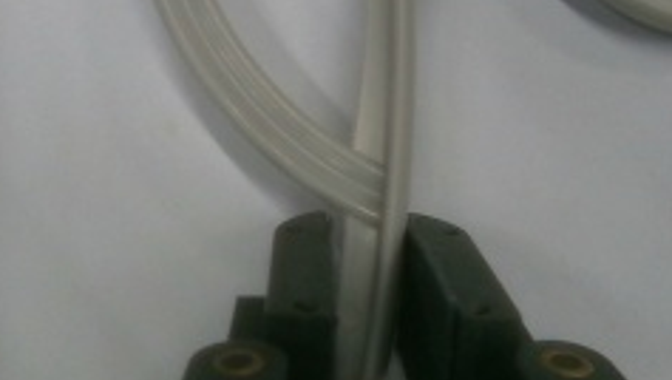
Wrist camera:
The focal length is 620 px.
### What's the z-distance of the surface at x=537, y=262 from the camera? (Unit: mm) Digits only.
108

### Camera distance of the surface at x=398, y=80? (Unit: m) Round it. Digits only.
0.09

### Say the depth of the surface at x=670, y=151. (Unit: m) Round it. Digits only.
0.11

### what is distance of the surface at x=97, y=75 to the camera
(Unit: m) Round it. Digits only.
0.11

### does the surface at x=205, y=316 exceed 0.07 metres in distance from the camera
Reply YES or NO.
YES.

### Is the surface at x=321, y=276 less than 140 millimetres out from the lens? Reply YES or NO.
YES.

